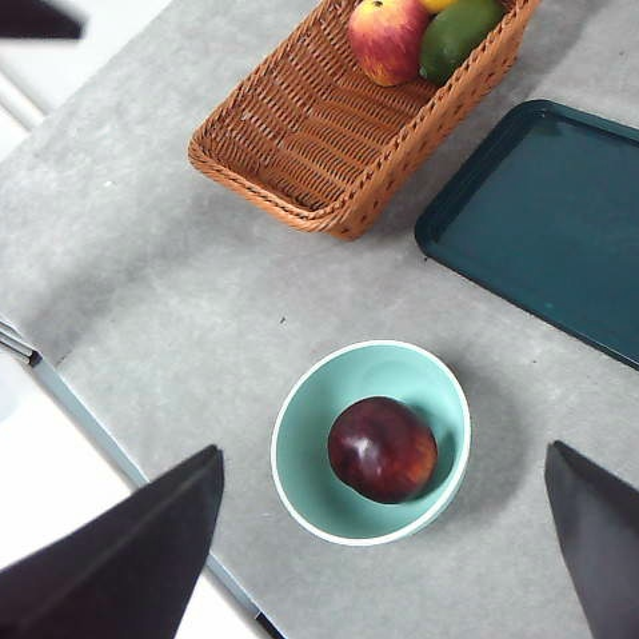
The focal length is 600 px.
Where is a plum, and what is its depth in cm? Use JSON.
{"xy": [383, 452], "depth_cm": 32.9}
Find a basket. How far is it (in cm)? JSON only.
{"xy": [315, 143], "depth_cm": 54.3}
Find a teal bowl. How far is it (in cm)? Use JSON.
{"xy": [395, 370], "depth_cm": 37.4}
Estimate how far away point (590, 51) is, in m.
0.50
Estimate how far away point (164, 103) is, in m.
0.67
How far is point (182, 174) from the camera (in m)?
0.60
